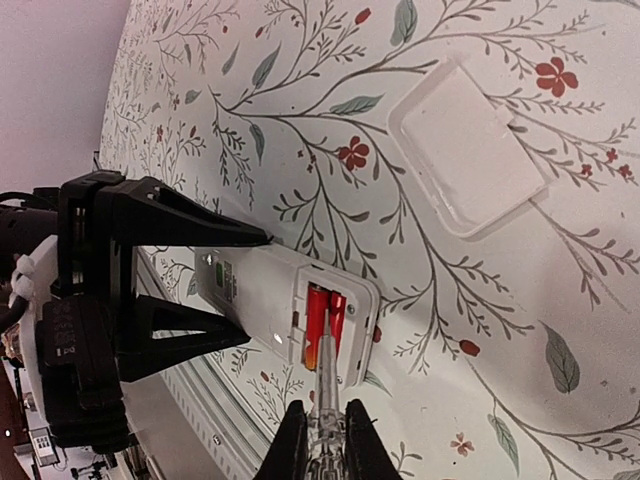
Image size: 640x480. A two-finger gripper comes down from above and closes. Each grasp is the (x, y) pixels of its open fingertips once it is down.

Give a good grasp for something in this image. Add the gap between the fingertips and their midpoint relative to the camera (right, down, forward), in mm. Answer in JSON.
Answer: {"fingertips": [[376, 92], [456, 127]], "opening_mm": 39, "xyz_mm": [35, -49, 120]}

